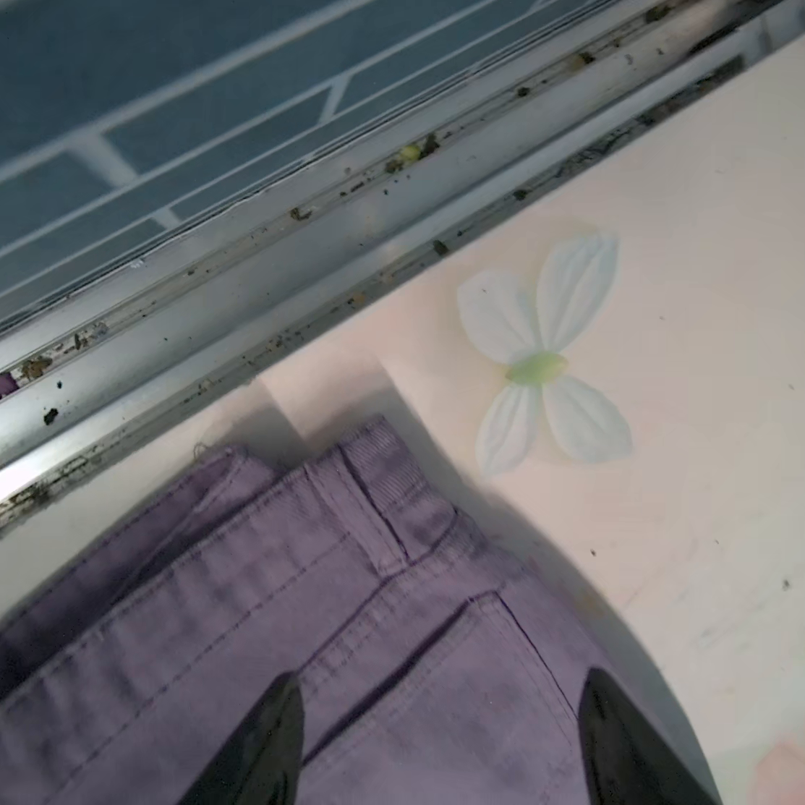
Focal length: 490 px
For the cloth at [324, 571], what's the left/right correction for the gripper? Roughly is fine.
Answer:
4 cm to the left
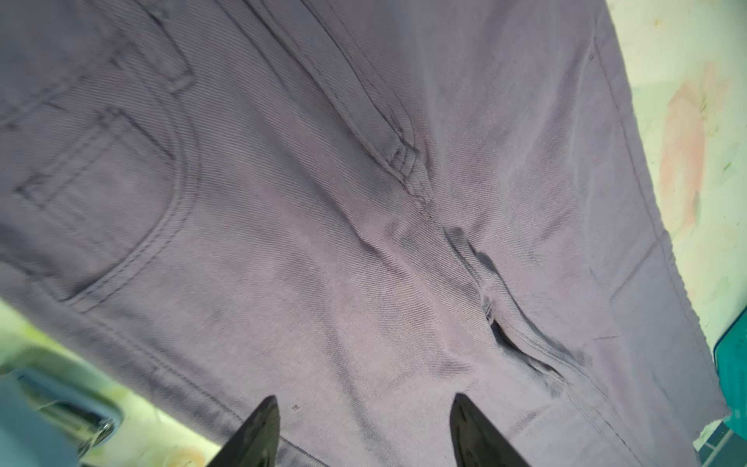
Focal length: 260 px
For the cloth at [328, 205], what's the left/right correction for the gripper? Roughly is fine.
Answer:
2 cm to the left
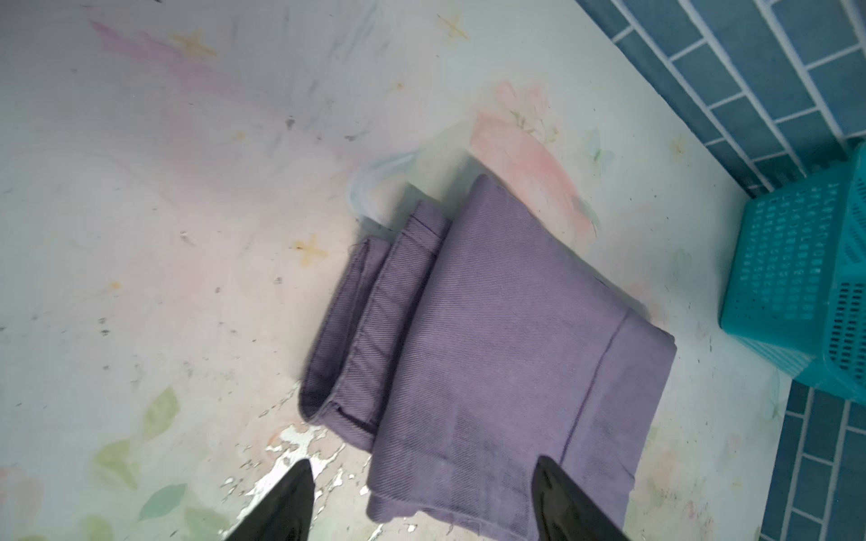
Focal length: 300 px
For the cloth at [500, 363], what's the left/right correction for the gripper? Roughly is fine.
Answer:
6 cm to the right
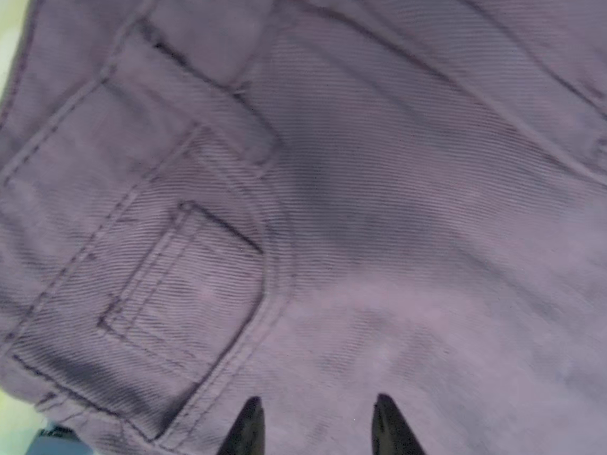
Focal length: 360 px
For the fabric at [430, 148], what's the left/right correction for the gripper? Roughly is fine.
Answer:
5 cm to the right
